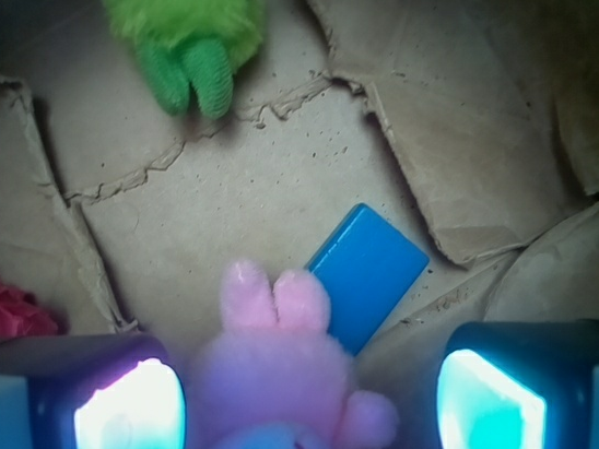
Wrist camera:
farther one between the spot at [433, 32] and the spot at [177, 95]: the spot at [433, 32]
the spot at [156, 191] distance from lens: 12 centimeters
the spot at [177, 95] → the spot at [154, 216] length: 4 centimeters
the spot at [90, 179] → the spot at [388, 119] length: 10 centimeters
